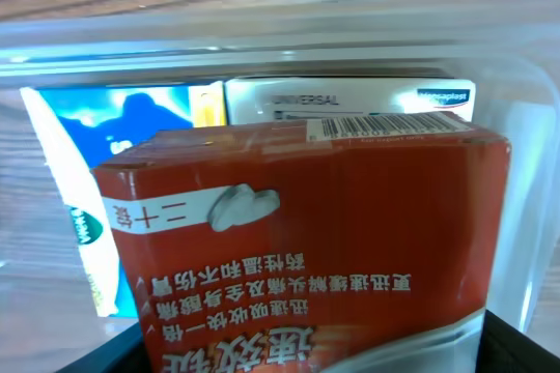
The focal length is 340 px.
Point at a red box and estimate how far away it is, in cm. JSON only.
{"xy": [312, 228], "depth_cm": 5.8}
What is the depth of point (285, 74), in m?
0.154
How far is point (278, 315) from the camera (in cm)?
6.2
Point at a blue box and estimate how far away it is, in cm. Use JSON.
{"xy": [105, 136], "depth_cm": 13.0}
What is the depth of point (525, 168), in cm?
15.6
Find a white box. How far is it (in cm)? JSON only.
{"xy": [342, 95], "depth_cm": 11.8}
